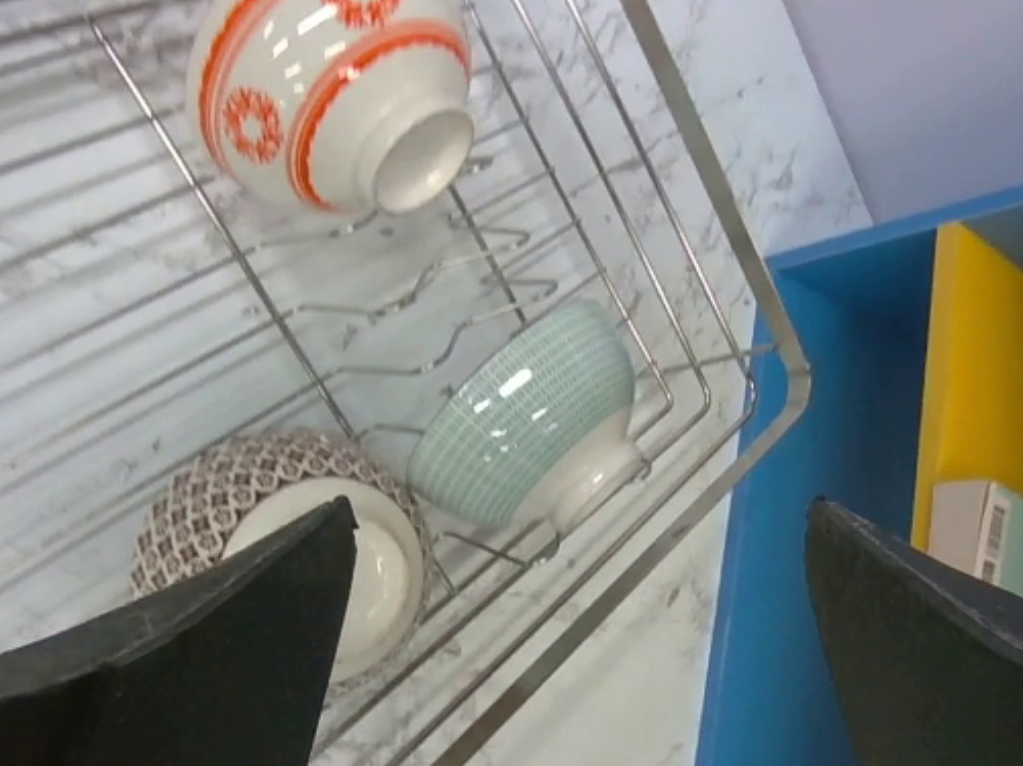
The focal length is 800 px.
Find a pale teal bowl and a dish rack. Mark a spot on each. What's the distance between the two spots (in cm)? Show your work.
Pale teal bowl: at (529, 442), depth ≈ 29.3 cm
Dish rack: at (133, 313), depth ≈ 32.4 cm
Gap across the image ≈ 17.2 cm
Depth gap = 32.4 − 29.3 = 3.1 cm
Straight-line distance = √(gap across the image² + depth gap²) = √(17.2² + 3.1²) = 17.5 cm
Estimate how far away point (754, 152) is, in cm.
56.4
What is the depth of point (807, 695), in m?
0.54
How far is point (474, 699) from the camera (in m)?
0.40
